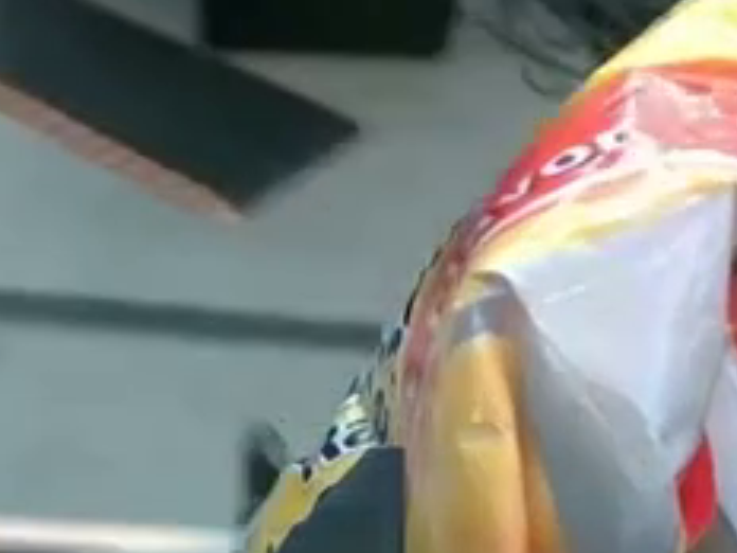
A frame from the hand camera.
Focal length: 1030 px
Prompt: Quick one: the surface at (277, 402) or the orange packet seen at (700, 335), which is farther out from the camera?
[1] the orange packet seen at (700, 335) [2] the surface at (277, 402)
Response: [2] the surface at (277, 402)

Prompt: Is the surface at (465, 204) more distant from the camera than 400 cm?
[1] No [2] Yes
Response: [1] No

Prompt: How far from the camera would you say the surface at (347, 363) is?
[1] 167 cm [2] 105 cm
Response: [1] 167 cm

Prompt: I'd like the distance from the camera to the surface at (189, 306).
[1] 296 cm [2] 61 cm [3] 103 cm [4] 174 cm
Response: [4] 174 cm

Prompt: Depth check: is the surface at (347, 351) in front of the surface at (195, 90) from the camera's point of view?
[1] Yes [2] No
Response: [1] Yes

